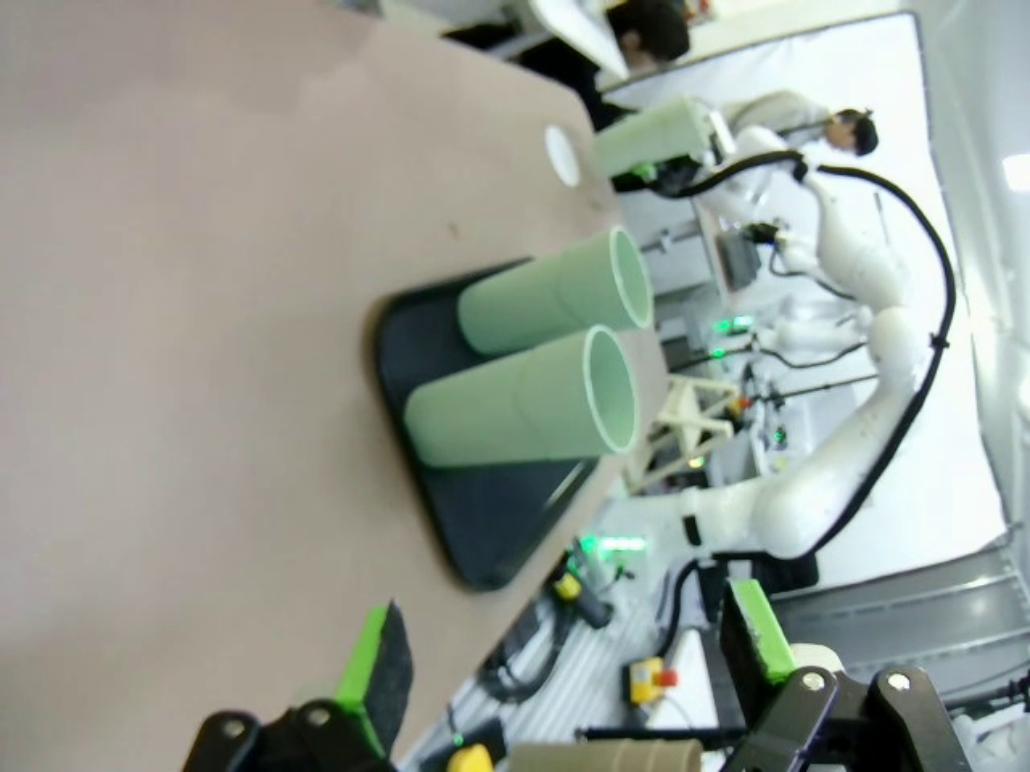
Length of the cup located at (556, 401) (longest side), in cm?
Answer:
Roughly 17.0 cm.
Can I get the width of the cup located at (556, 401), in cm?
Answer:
Roughly 7.2 cm.
